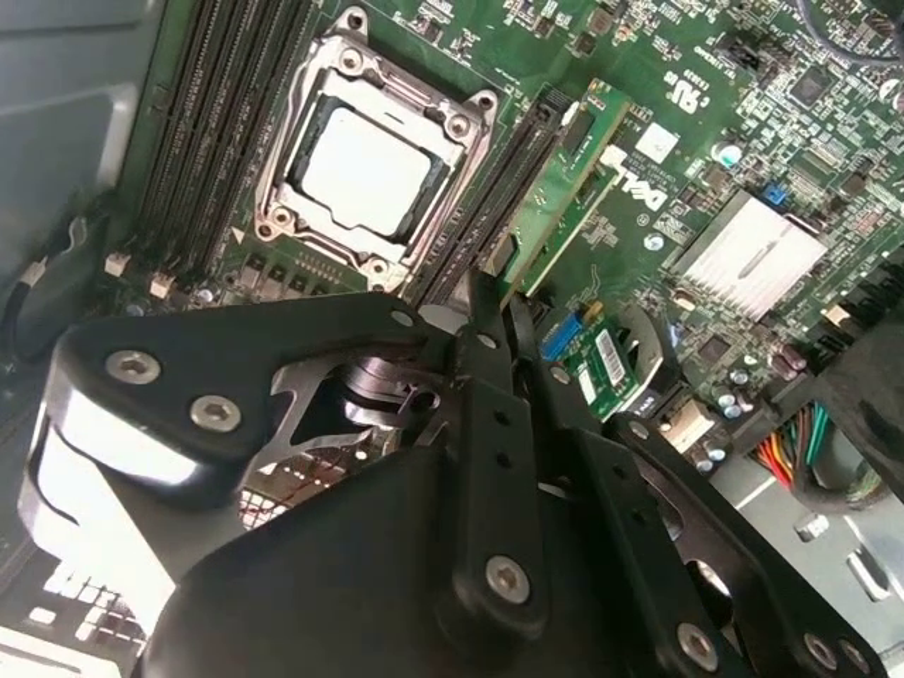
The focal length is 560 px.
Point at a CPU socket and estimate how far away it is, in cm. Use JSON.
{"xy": [375, 161], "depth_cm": 22.3}
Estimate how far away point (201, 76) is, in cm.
21.3
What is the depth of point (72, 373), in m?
0.070
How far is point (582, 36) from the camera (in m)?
0.203
